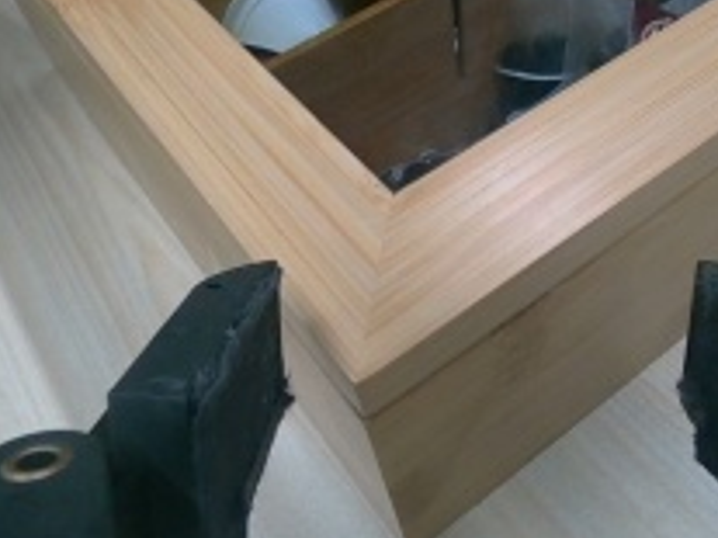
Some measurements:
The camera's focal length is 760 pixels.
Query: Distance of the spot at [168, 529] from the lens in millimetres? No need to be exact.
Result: 70
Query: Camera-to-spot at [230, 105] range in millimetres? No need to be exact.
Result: 137
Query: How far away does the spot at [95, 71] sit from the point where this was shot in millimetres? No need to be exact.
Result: 163
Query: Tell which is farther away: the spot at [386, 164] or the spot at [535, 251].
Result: spot at [386, 164]
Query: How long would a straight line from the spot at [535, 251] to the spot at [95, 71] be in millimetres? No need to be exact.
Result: 105
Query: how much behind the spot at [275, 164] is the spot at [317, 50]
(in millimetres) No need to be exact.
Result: 38
